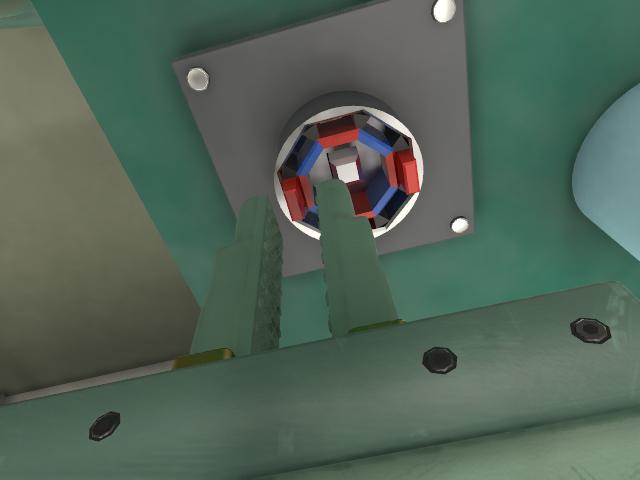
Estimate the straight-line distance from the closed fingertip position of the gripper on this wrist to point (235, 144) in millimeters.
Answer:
46

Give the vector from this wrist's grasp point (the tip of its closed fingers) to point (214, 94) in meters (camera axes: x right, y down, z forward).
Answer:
(-0.033, -0.047, 0.010)

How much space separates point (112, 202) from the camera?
3.529 feet

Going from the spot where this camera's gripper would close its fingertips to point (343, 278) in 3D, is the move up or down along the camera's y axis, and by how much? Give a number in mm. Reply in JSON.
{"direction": "down", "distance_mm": 19}

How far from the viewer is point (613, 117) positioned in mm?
183

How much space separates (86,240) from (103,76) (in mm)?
1110

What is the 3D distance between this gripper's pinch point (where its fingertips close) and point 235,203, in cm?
4.8

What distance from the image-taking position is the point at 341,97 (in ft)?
0.512

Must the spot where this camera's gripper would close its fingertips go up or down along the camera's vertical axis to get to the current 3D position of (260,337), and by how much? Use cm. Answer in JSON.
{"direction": "down", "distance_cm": 3.3}

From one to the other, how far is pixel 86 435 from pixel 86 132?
1.083 metres

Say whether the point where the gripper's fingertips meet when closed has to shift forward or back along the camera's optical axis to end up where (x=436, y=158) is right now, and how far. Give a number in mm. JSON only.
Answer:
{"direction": "forward", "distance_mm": 30}

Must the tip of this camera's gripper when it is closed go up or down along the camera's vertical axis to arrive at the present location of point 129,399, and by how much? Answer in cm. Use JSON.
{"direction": "down", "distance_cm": 3.5}

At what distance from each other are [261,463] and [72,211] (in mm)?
1216

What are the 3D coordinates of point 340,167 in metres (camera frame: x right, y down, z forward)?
(0.008, -0.029, 0.167)

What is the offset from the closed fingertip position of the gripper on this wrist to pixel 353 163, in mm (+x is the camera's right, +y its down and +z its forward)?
(21, -20, 14)

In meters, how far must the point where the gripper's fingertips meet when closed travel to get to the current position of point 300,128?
0.030

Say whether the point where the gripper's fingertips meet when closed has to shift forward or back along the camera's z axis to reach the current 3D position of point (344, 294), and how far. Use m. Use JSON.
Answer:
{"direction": "back", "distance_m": 0.059}

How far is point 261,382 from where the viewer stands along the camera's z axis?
62mm

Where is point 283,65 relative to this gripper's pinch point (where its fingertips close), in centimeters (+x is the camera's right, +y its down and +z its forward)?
(-0.6, -5.6, 0.6)

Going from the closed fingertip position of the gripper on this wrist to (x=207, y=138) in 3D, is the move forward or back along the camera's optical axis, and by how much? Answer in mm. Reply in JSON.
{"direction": "forward", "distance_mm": 20}
